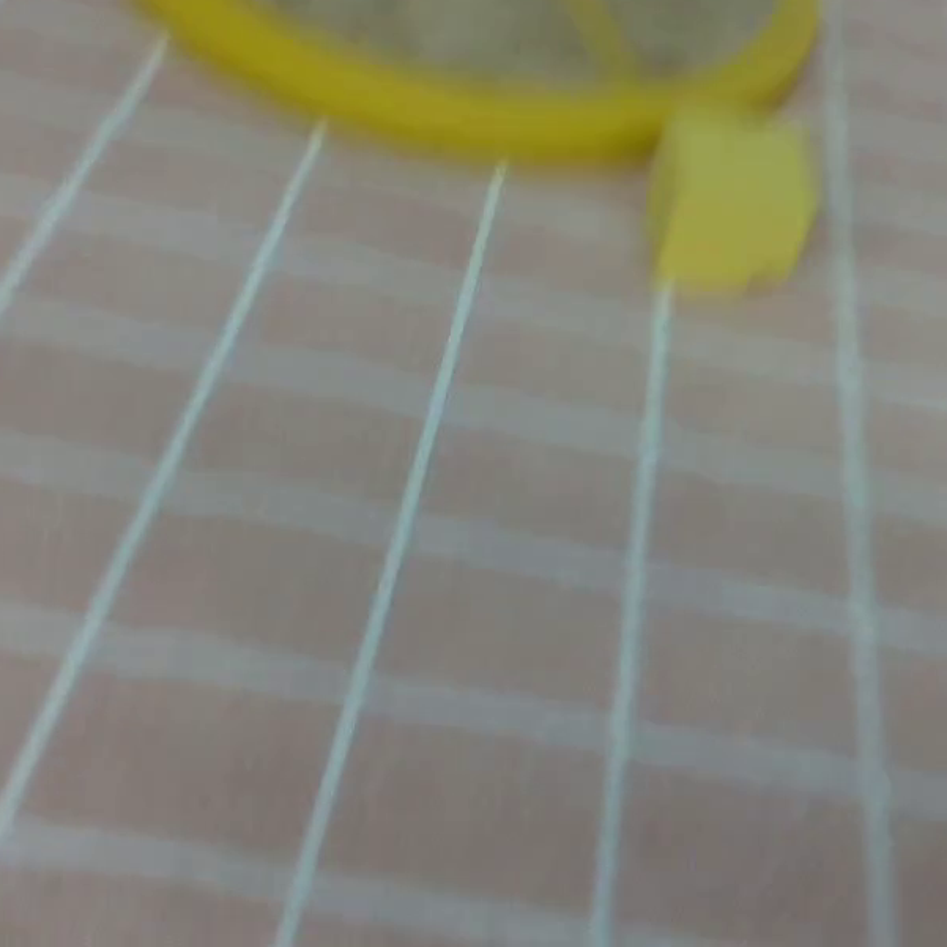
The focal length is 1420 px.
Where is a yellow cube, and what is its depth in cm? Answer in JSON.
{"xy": [728, 180], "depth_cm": 34.5}
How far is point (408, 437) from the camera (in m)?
0.303
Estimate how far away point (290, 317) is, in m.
0.322
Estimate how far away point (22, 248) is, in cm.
31.9
